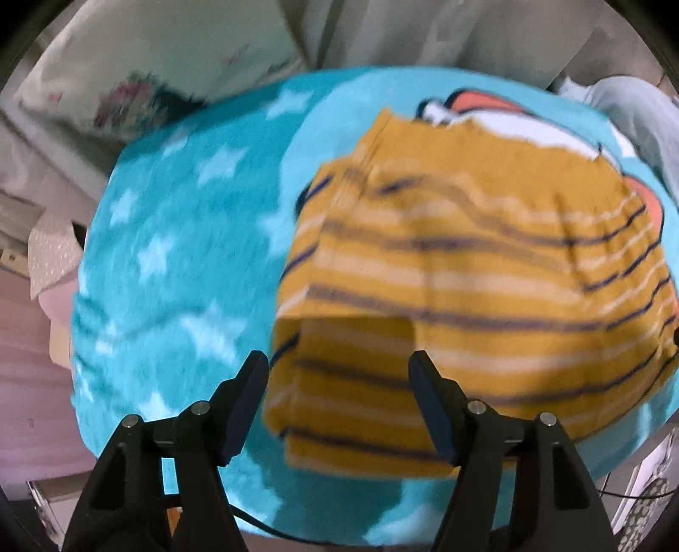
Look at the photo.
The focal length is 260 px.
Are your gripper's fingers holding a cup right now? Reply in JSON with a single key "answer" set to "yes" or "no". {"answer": "no"}
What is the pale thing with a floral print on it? A pillow or cushion
Camera-wise, the teal cartoon blanket seen at (x=178, y=237) or point (x=500, y=240), which is closer? Tell me briefly. Point (x=500, y=240) is the nearer one.
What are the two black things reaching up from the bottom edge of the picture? Your gripper's fingers
How far away does point (x=395, y=143) sit from the point where this was shot? Tell me briefly. Its depth is about 6.8 in.
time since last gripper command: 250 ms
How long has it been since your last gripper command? 250 ms
